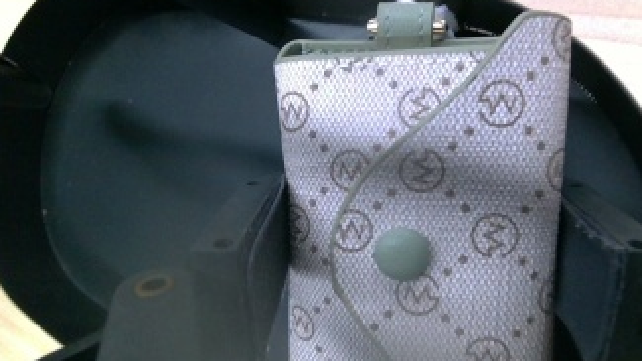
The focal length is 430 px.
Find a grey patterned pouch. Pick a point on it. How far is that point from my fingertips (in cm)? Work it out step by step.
Where the fingertips would meet: pixel (404, 200), depth ≈ 11.2 cm
Grey patterned pouch: pixel (427, 225), depth ≈ 7.7 cm
Ahead = object depth - fingertip depth = 7.7 - 11.2 = -3.5 cm
Right of the fingertips ≈ 0.1 cm
Down from the fingertips ≈ 0.3 cm
Distance = √(ahead² + right² + down²) = √((-3.5)² + 0.1² + 0.3²) = 3.5 cm
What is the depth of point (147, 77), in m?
0.202
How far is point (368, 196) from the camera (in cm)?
7.8
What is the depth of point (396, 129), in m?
0.076
